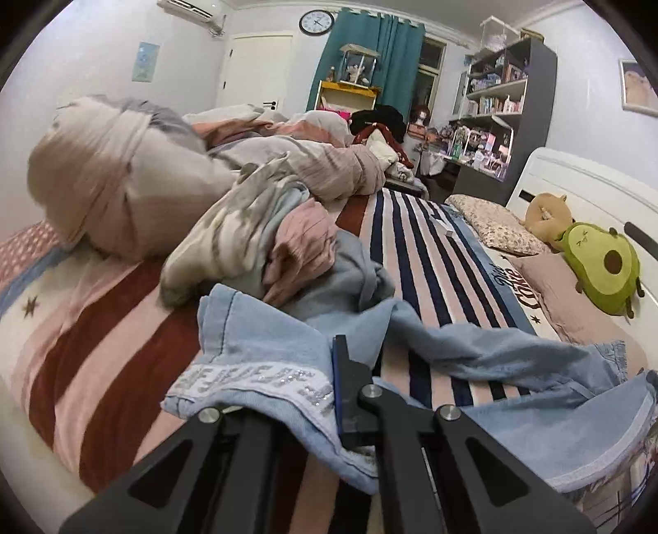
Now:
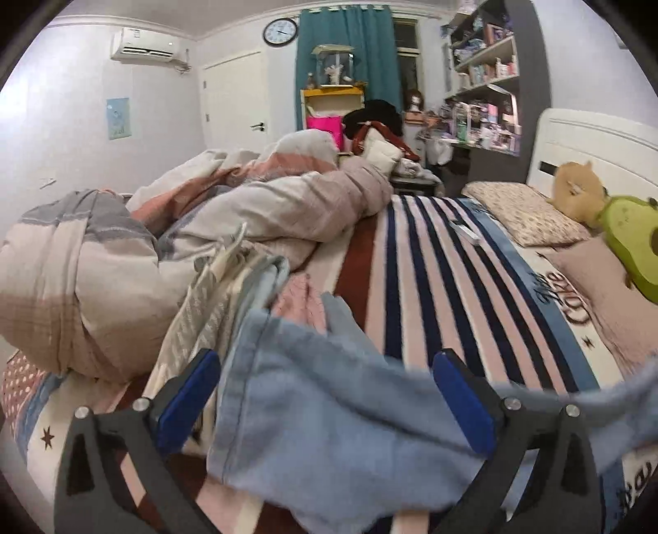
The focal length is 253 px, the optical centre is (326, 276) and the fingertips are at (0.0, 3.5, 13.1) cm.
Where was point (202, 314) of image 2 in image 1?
[257, 190]
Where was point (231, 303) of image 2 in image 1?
[275, 192]
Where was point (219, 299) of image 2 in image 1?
[270, 185]
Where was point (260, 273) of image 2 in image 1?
[292, 187]
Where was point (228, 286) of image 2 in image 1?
[275, 181]
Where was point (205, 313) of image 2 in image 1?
[259, 190]
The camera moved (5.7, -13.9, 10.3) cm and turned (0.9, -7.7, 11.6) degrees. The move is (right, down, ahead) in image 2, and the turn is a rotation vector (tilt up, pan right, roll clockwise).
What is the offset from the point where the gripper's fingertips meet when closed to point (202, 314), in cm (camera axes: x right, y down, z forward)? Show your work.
In image 1: (257, 190)
Lens distortion: too large to triangulate
Estimated depth: about 23.1 cm
Right of the camera: about -12.5 cm
Down from the camera: about 3.8 cm
From the fingertips = (right, down, depth) - fingertips = (-12.5, 3.8, 23.1) - (0.0, 3.5, 13.1) = (-12.5, 0.3, 10.0) cm
If I closed now, would that point be between the fingertips? no
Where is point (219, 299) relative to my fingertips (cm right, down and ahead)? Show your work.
In image 1: (270, 185)
Lens distortion: too large to triangulate
Estimated depth: about 25.7 cm
Right of the camera: about -11.6 cm
Down from the camera: about 2.5 cm
From the fingertips = (right, down, depth) - fingertips = (-11.6, 2.5, 25.7) - (0.0, 3.5, 13.1) = (-11.6, -1.0, 12.6) cm
If I closed now, would that point be between the fingertips? no
